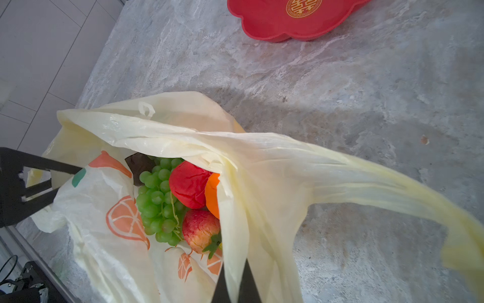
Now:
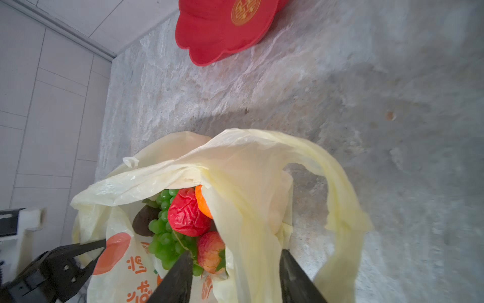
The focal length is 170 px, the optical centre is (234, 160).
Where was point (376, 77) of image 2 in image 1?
[418, 105]
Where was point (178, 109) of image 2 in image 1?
[203, 77]
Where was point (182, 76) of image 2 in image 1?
[216, 46]
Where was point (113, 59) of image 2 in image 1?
[126, 1]
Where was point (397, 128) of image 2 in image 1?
[428, 152]
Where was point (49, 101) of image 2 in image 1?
[33, 11]
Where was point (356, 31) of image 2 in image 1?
[407, 61]
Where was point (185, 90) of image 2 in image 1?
[216, 60]
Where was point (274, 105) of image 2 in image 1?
[316, 102]
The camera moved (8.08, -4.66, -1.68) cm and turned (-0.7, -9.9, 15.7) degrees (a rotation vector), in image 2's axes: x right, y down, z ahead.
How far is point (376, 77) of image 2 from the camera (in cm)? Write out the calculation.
Same point in image 1: (418, 105)
Lens distortion: small, but non-square pixels can throw off triangulation
Depth ≈ 18.9 cm
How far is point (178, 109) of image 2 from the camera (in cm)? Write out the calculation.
Same point in image 1: (203, 77)
Lens distortion: small, but non-square pixels can throw off triangulation
Depth ≈ 38.2 cm
